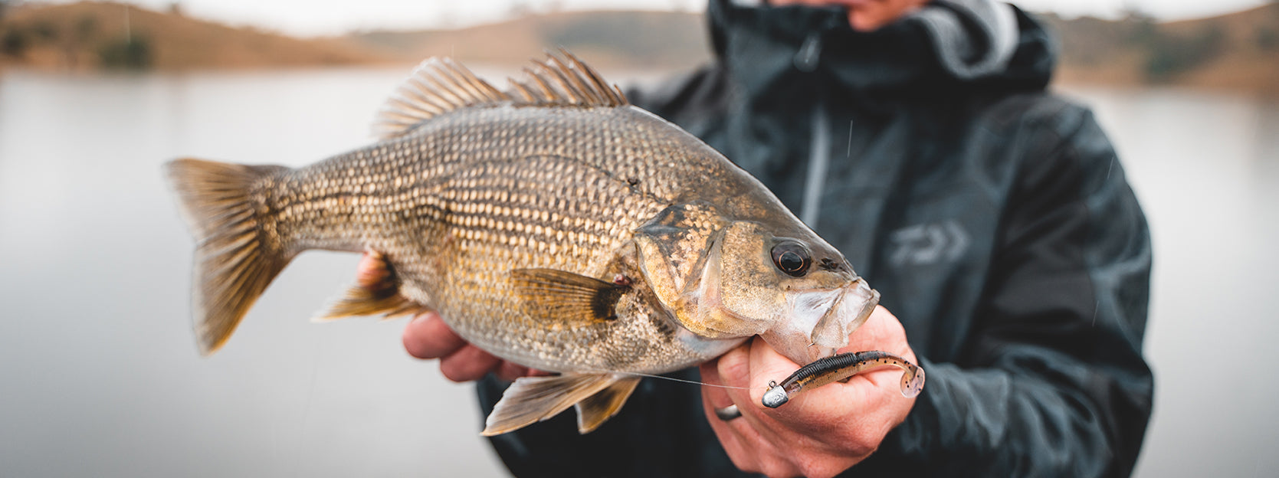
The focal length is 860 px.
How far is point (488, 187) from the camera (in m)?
0.54
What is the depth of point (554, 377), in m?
0.54
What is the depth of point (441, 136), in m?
0.57
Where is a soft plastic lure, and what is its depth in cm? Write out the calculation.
Pixel: (842, 374)
Edge pixels: (769, 385), (919, 366)
Span in the image = sqrt((919 - 769)^2 + (385 - 366)^2) = 151 px
Physical span ≈ 7.5 cm
Distance = focal length * physical span / span in the image = 860 * 7.5 / 151 = 42.7 cm
